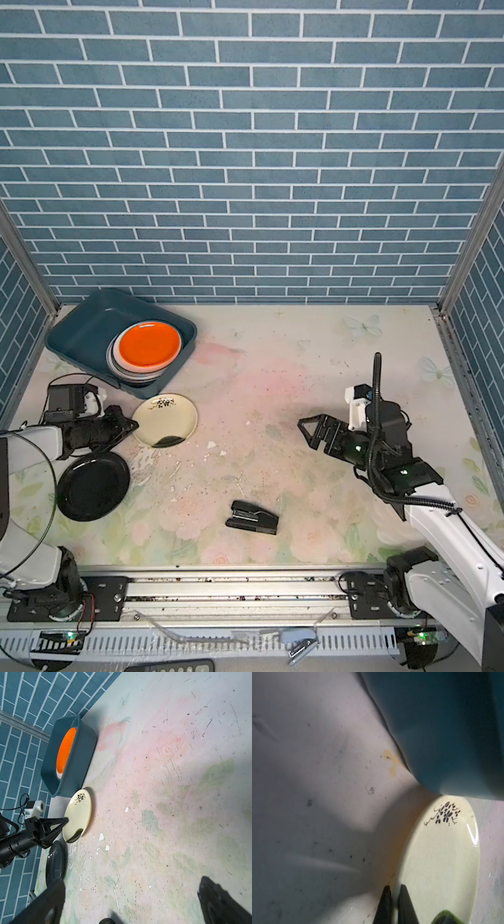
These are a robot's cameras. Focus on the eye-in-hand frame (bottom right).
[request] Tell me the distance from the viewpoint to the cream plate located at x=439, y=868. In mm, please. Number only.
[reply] 130
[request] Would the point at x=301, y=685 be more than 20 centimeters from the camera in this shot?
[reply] no
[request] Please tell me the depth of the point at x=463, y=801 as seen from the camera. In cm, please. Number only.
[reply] 13
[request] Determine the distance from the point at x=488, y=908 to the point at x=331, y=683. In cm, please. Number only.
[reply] 39
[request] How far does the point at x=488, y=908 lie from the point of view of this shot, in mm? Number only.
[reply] 239
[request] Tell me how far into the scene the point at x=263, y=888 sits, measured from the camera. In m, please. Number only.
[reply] 0.07
